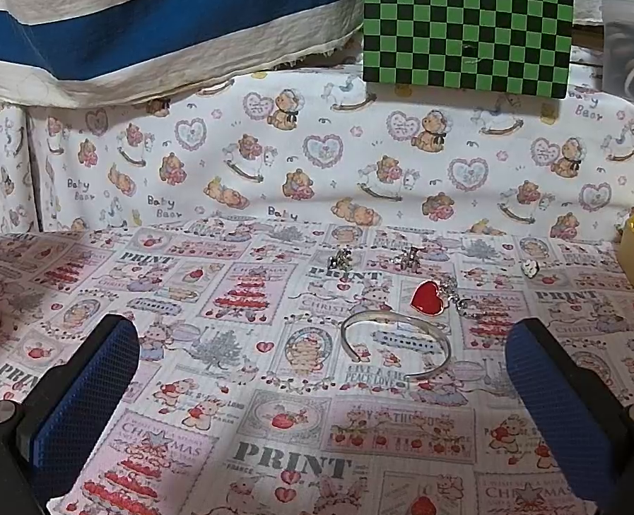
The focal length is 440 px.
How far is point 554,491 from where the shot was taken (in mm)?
156

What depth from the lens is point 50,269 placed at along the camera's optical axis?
0.34 m

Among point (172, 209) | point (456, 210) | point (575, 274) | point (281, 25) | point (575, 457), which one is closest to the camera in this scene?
point (575, 457)

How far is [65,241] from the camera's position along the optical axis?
0.39 m

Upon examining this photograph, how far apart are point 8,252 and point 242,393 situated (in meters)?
0.31

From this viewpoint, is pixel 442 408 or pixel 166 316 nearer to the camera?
pixel 442 408

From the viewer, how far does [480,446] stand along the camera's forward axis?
18.5cm

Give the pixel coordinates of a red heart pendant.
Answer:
(427, 298)

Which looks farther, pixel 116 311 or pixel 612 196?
pixel 612 196

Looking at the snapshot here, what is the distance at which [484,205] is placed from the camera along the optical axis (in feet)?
1.24

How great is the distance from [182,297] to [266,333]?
78mm

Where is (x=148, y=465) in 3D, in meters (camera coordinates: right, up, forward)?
(-0.077, -0.100, 0.176)

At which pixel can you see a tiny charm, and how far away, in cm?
(531, 268), 33.5 cm

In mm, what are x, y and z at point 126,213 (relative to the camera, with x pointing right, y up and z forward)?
(-215, 44, 457)

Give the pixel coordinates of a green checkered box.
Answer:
(470,19)

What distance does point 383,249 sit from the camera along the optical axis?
0.36 metres

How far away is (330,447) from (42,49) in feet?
1.40

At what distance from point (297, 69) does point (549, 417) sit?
1.212 ft

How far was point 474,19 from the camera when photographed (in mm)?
281

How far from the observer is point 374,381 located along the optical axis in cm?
22.8

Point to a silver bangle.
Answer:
(395,344)
